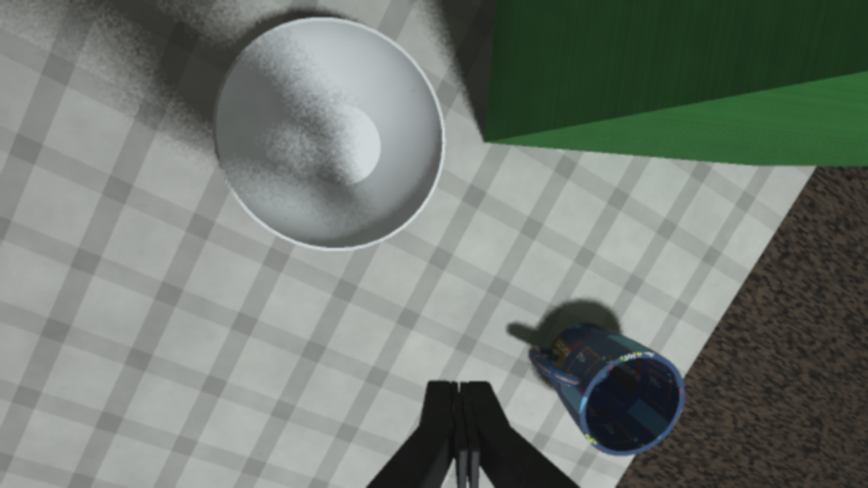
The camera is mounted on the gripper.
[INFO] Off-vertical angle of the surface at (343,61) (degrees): 35
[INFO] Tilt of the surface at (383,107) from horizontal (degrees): 48
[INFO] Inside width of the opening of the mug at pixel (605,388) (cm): 8
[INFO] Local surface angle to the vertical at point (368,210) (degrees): 37
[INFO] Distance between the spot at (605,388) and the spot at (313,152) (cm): 33
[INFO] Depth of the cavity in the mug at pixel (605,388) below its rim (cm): 7
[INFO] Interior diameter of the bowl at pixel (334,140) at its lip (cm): 13
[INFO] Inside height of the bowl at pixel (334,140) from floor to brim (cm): 6
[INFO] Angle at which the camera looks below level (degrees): 75
